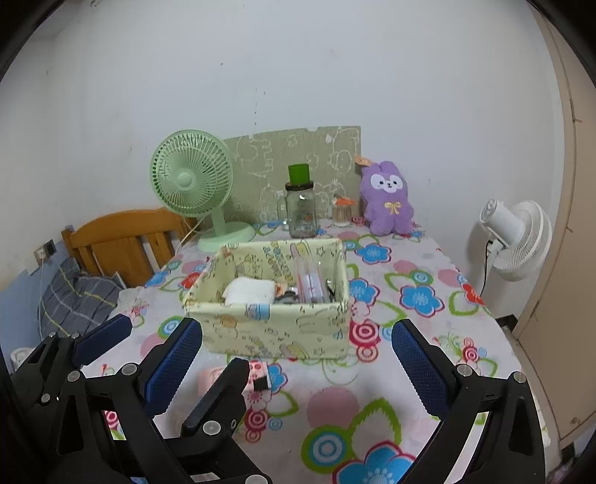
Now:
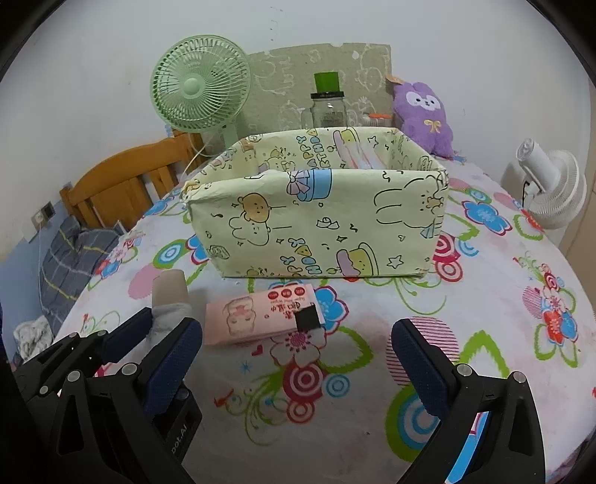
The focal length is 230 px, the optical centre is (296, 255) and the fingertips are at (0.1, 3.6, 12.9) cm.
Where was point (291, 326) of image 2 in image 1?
[250, 388]
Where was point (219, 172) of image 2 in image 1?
[206, 283]
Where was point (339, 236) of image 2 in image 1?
[279, 338]
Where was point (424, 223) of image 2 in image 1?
[333, 332]
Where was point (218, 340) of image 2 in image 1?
[207, 393]
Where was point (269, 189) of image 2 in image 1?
[234, 313]
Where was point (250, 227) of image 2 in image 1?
[225, 329]
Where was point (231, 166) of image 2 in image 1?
[214, 274]
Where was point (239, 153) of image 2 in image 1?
[220, 260]
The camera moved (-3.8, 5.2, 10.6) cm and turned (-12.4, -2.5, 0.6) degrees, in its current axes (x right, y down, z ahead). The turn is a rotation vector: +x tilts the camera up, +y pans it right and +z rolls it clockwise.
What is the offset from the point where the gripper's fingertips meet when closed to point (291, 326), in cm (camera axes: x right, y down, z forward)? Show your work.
Match in image 1: (250, 388)
Lens distortion: too large to triangulate
Depth by eye ≈ 15.9 cm
Right of the camera ≈ -0.4 cm
Down from the camera ≈ 5.1 cm
Offset = (right, down, depth) − fingertips = (-0.4, 5.1, 15.9) − (0.1, 3.6, 12.9) = (-0.5, 1.5, 3.0) cm
Would closing now pinch that exact spot? no
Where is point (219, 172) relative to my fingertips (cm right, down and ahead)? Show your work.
Match in image 1: (206, 283)
Lens distortion: too large to triangulate
Depth by eye ≈ 20.1 cm
Right of the camera ≈ -7.3 cm
Down from the camera ≈ -7.9 cm
Offset = (right, down, depth) − fingertips = (-7.3, -7.9, 20.1) − (0.1, 3.6, 12.9) = (-7.4, -11.5, 7.2) cm
Would closing now pinch that exact spot? no
